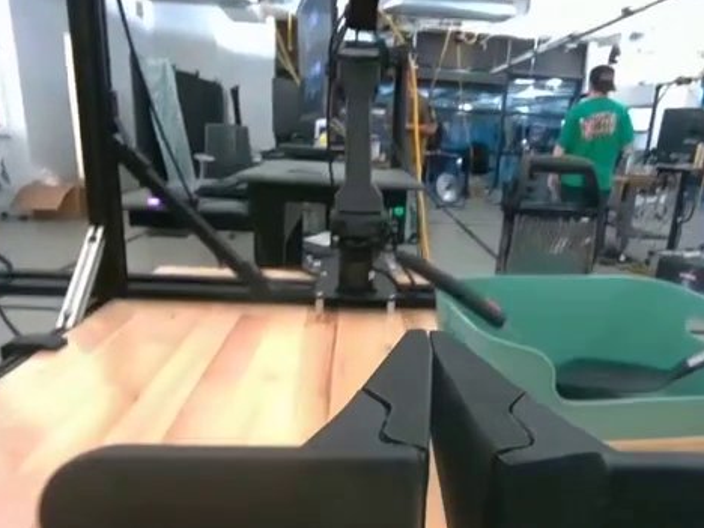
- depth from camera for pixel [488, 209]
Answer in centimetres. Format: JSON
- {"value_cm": 591.4}
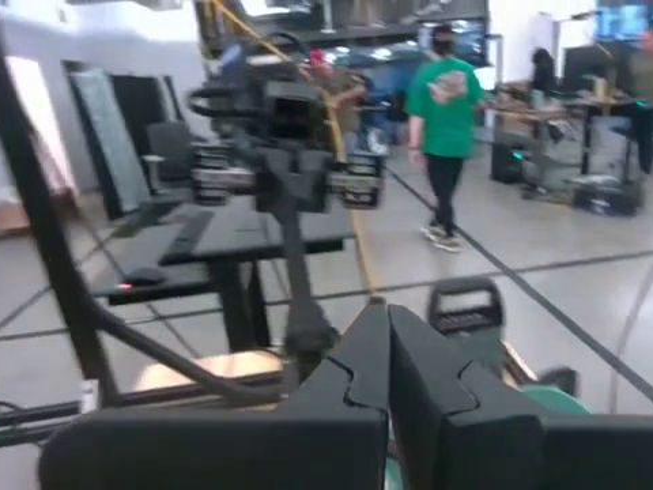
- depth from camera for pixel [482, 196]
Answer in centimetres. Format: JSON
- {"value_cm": 509.1}
